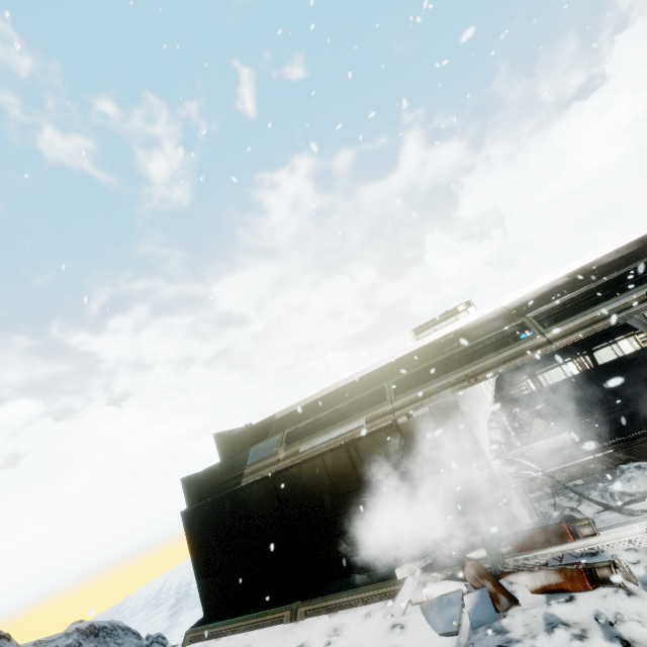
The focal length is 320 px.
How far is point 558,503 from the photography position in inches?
255

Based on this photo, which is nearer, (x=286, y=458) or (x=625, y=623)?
(x=625, y=623)

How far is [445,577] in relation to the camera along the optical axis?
5852 millimetres

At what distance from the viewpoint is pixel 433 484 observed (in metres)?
6.99

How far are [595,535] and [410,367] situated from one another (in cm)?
516

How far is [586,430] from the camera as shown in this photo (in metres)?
10.8

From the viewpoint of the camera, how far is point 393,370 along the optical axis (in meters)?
9.97

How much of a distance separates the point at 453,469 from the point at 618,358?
10106 millimetres

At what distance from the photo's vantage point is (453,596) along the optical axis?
17.0 feet

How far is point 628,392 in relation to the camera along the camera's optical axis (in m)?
11.9

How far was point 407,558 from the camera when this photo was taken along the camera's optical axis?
6594 millimetres

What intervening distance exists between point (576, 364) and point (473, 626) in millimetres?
11384

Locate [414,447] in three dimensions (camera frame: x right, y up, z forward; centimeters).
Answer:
(205, -278, 726)

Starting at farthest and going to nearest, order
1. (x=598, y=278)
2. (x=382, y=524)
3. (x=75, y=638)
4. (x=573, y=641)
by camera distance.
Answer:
(x=75, y=638) → (x=598, y=278) → (x=382, y=524) → (x=573, y=641)

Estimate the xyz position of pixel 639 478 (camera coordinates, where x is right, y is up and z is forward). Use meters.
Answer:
(5.72, -2.81, 5.86)

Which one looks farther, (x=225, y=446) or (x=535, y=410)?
(x=535, y=410)

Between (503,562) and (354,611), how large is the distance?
9.92 ft

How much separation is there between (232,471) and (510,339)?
35.8 ft

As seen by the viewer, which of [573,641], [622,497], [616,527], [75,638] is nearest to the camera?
[573,641]

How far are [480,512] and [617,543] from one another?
2.10 m

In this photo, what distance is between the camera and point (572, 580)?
4.40 metres

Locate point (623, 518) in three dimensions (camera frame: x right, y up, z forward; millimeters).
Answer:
(4770, -3097, 5148)

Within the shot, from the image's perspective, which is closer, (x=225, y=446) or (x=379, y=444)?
(x=379, y=444)
